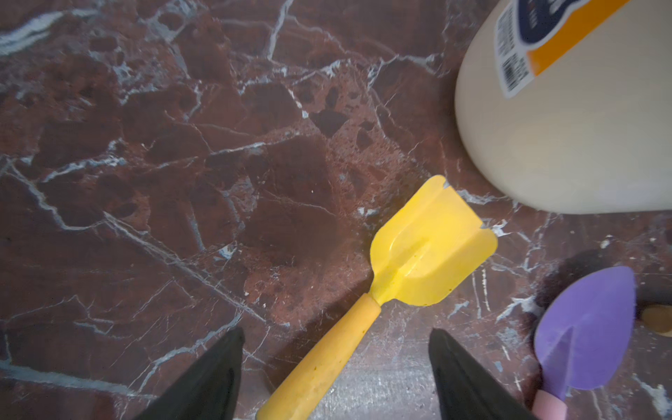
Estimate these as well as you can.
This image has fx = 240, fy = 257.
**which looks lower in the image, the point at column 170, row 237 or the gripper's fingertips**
The gripper's fingertips

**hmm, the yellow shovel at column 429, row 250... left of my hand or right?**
Right

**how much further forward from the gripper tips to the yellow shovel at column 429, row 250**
Approx. 9.1 centimetres

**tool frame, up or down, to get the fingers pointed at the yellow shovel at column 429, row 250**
Down

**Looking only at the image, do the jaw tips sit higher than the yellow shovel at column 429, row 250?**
No

